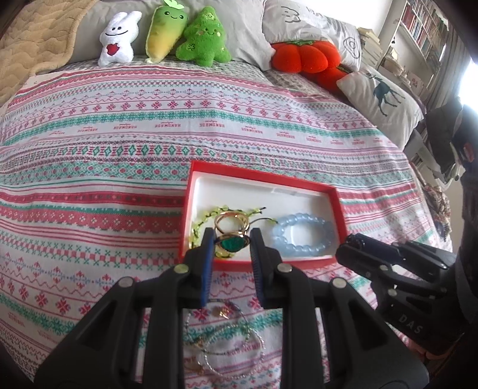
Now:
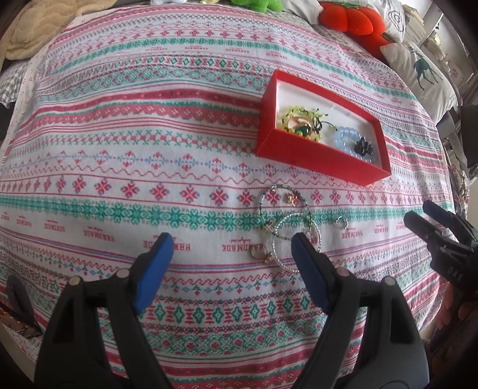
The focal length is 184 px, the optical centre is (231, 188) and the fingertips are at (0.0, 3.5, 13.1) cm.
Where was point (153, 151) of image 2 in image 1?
[75, 269]
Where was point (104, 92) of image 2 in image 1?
[37, 186]
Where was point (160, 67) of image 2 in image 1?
[81, 161]
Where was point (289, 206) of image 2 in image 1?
[222, 319]
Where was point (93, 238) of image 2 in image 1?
[45, 340]
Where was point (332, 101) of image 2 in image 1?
[271, 184]
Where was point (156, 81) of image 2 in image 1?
[77, 180]
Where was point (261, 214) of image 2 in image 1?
[188, 332]
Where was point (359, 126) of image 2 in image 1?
[309, 201]
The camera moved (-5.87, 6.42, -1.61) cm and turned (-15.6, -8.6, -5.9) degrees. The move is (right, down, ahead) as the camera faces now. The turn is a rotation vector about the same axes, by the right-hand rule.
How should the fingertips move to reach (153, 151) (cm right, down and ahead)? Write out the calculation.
In image 1: (75, 269)
Lens distortion: too large to triangulate
Estimated depth ≈ 17.0 cm
Right of the camera ≈ -7.9 cm
Down from the camera ≈ -3.8 cm
From the fingertips = (right, down, depth) − fingertips = (-7.9, -3.8, 17.0) − (0.0, 3.5, 13.1) = (-7.9, -7.3, 3.9) cm
Between the fingers? no
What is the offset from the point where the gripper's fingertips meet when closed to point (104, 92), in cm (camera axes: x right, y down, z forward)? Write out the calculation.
In image 1: (37, 186)
Lens distortion: too large to triangulate
Estimated depth ≈ 18.6 cm
Right of the camera ≈ -18.0 cm
Down from the camera ≈ -13.6 cm
From the fingertips = (right, down, depth) − fingertips = (-18.0, -13.6, 18.6) − (0.0, 3.5, 13.1) = (-18.0, -17.1, 5.5) cm
Between the fingers? no
